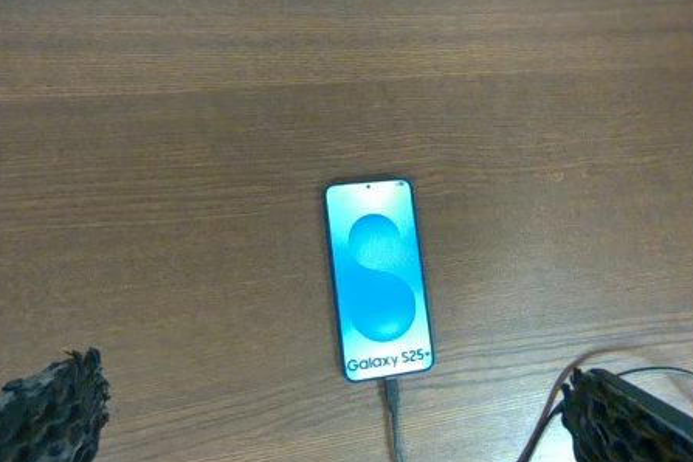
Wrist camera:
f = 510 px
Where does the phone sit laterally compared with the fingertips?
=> 2.6 centimeters right, roughly.
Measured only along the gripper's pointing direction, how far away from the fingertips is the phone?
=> Still 27.8 centimeters.
